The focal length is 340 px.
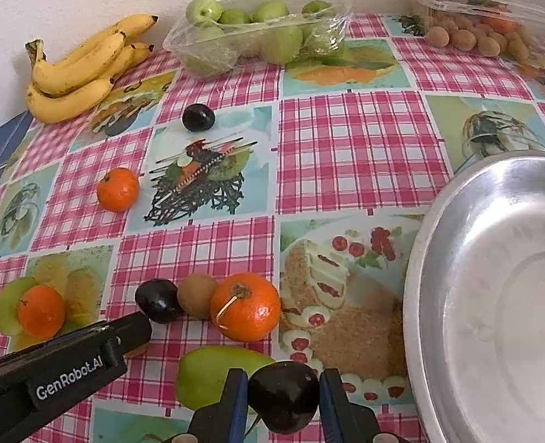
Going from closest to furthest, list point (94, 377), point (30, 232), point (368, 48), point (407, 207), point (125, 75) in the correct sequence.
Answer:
point (94, 377) → point (407, 207) → point (30, 232) → point (368, 48) → point (125, 75)

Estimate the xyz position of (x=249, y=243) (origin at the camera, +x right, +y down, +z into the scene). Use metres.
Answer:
(-0.015, 0.014, 0.219)

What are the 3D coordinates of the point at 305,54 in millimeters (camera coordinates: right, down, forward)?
(31, -168, 308)

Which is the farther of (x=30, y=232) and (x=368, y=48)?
(x=368, y=48)

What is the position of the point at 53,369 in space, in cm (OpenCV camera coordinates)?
(-6.6, 4.0, 7.8)

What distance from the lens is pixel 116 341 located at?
4.25 inches

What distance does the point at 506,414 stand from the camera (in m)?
0.127

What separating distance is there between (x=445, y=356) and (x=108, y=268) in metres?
0.238

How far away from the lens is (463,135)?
0.766ft

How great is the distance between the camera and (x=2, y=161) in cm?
42.2

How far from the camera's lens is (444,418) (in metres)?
0.123

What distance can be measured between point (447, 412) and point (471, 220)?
11.6 centimetres

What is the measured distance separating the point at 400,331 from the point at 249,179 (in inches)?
5.86

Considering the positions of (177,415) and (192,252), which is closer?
(177,415)

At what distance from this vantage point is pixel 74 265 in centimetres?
24.8

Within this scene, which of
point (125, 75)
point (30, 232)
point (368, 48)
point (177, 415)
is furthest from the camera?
point (125, 75)

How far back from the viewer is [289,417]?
106mm

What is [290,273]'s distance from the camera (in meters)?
0.201

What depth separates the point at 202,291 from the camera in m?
0.184

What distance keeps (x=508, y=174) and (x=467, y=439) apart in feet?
0.532

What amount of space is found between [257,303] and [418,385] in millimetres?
87

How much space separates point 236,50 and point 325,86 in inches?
3.71
